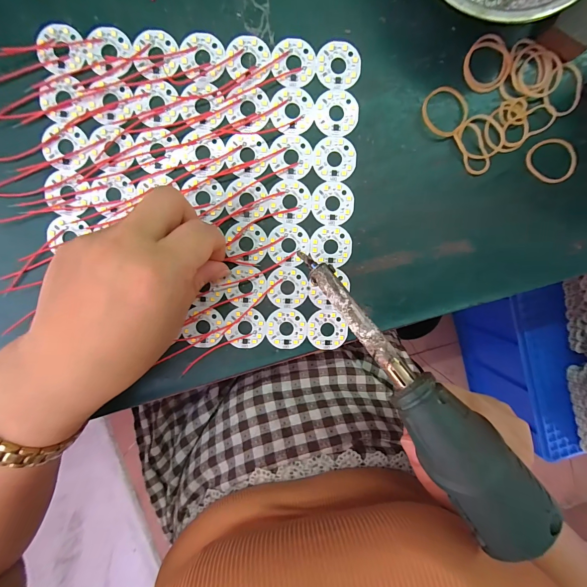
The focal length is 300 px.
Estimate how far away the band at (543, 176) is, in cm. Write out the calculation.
Edge pixels: (524, 161), (577, 161)
Actual span ≈ 3.8 cm
Span in the image = 577 − 524 = 53 px
Depth = focal length × actual span / span in the image = 300 × 3.8 / 53 = 21.5 cm
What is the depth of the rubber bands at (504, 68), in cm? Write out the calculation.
Edge pixels: (487, 34), (487, 92)
Actual span ≈ 4.1 cm
Span in the image = 92 − 34 = 58 px
Depth = focal length × actual span / span in the image = 300 × 4.1 / 58 = 21.2 cm
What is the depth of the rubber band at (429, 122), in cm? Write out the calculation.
Edge pixels: (444, 86), (444, 138)
Actual span ≈ 3.6 cm
Span in the image = 138 − 86 = 52 px
Depth = focal length × actual span / span in the image = 300 × 3.6 / 52 = 20.8 cm
